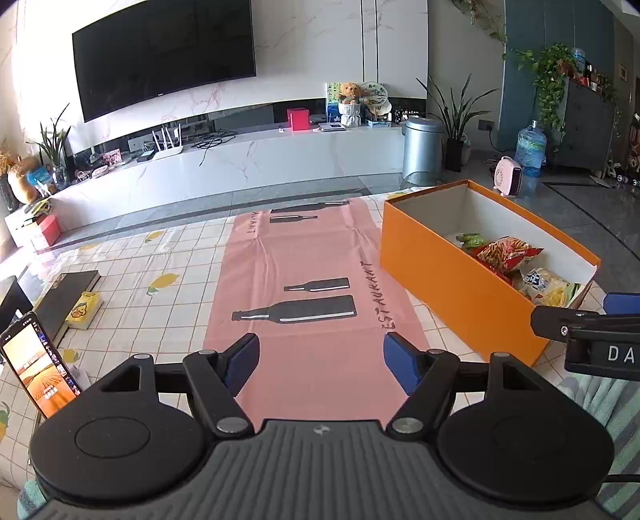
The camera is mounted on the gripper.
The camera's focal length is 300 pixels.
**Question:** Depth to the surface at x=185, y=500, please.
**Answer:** 0.036 metres.

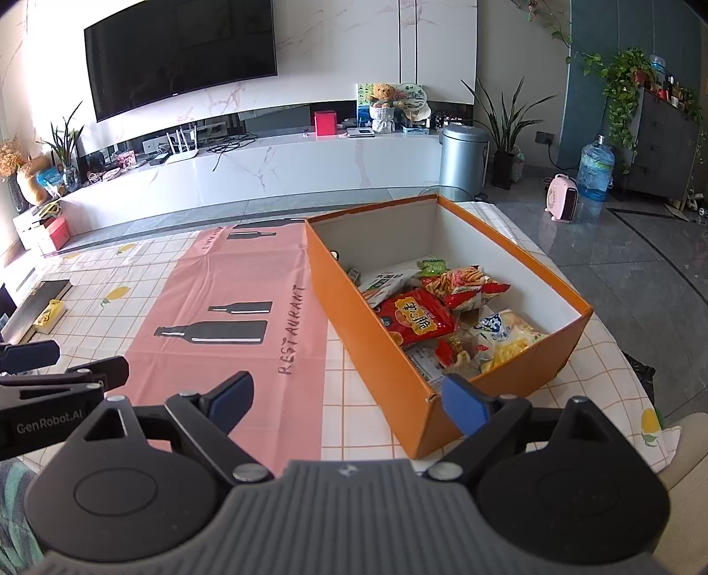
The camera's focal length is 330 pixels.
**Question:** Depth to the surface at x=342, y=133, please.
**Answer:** 1.712 metres.

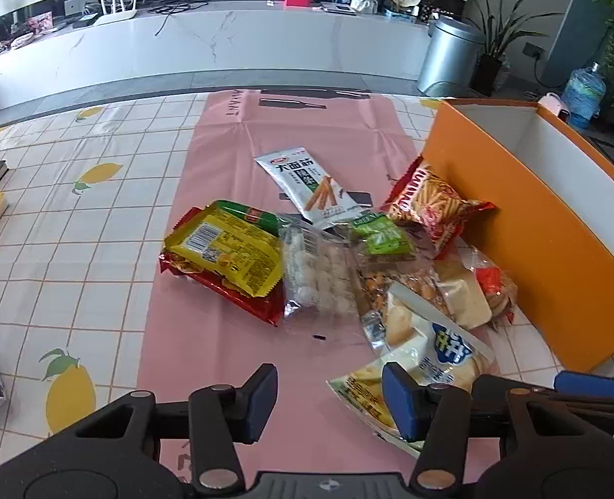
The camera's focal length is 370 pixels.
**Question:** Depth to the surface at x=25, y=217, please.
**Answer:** 0.336 metres.

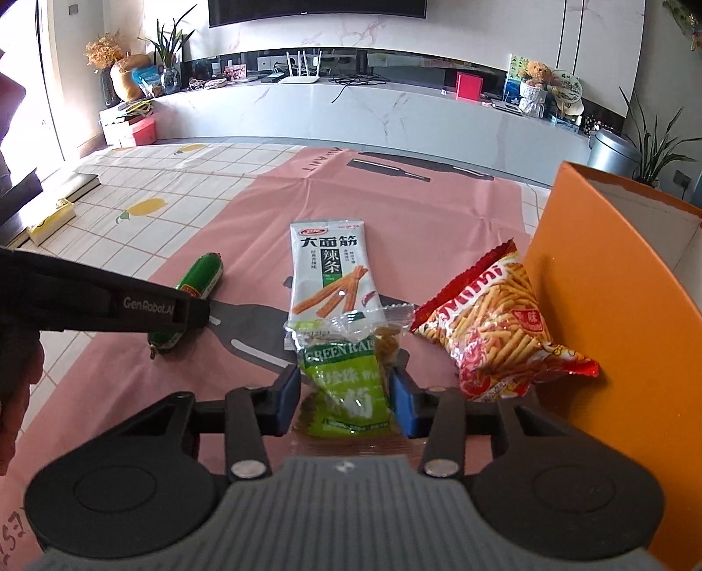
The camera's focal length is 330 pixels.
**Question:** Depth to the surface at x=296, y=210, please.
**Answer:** 0.302 metres.

